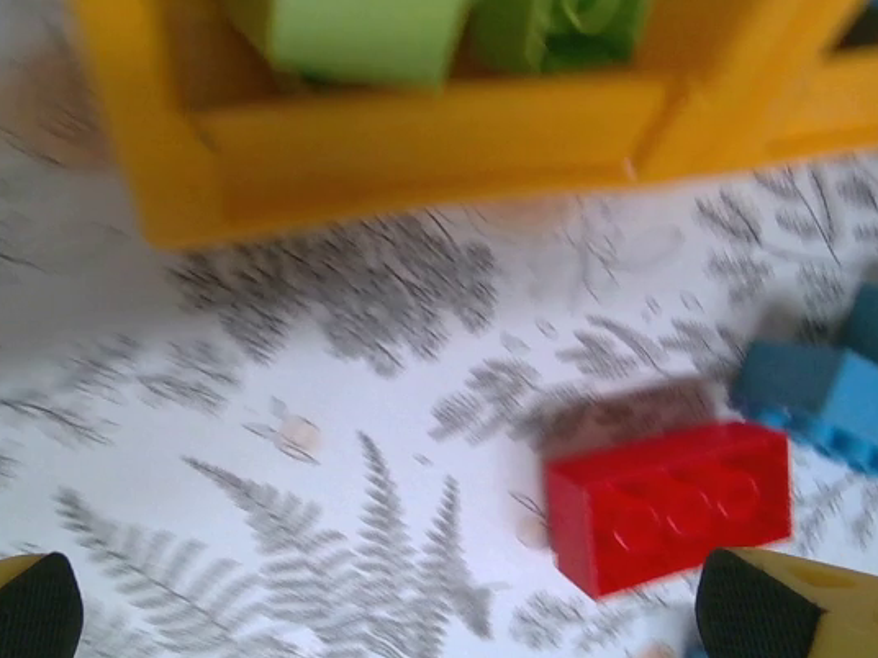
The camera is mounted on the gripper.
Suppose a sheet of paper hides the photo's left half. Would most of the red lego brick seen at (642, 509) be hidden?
no
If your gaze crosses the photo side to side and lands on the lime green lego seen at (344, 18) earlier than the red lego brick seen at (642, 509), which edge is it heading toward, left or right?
right
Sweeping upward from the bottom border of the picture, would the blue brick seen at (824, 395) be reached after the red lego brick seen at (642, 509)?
yes
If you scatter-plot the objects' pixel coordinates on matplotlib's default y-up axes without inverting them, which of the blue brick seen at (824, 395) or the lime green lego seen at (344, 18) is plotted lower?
the lime green lego
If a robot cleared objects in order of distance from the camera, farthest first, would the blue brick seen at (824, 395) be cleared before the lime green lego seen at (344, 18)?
yes
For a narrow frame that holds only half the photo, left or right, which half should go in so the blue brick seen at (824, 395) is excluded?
left
